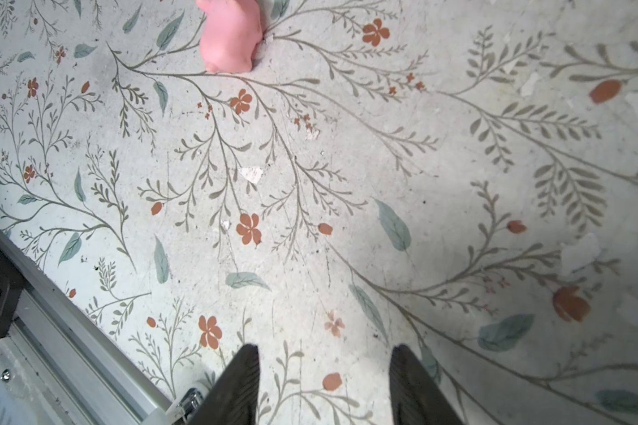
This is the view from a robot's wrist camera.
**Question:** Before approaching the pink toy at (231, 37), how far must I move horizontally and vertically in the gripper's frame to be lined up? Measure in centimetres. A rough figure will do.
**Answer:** The gripper should go 5 centimetres to the left and 8 centimetres up.

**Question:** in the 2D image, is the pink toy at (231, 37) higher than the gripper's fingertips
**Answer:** Yes.

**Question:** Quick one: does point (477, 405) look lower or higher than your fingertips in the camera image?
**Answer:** In the camera image, point (477, 405) appears lower than the fingertips.

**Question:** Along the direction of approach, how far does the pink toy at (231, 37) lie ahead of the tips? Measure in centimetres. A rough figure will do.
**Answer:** Looks like 12 centimetres.

